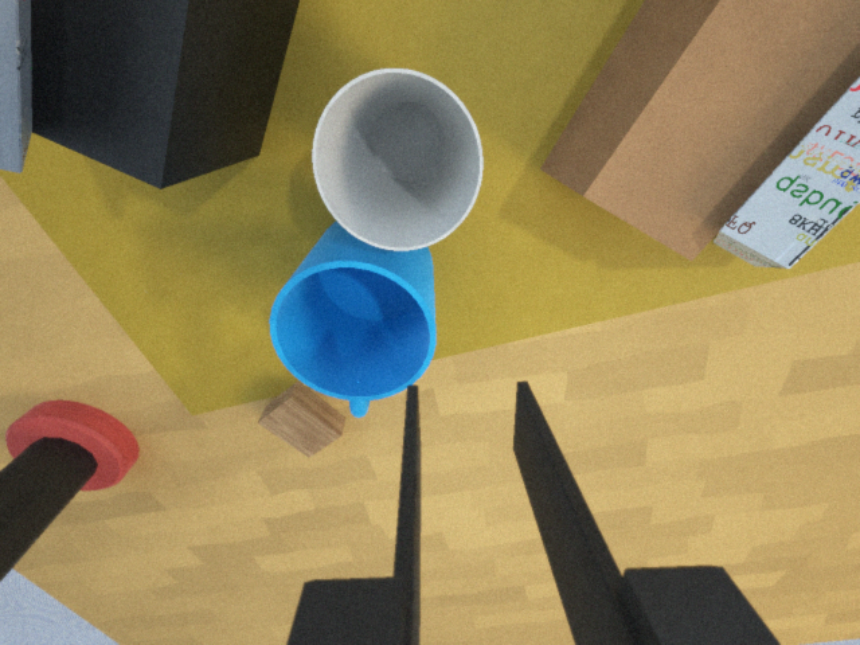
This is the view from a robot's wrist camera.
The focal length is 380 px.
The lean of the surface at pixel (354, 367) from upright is 0°.
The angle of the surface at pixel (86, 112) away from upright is 90°.
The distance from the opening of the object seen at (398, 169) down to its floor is 91 millimeters.
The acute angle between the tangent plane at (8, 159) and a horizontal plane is 35°.
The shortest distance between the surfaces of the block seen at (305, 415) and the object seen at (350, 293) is 59 millimeters.
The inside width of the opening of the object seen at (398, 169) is 58 millimeters.
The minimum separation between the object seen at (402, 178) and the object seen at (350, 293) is 12 millimeters.
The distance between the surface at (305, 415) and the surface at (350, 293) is 106 millimeters.
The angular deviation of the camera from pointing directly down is 30°.
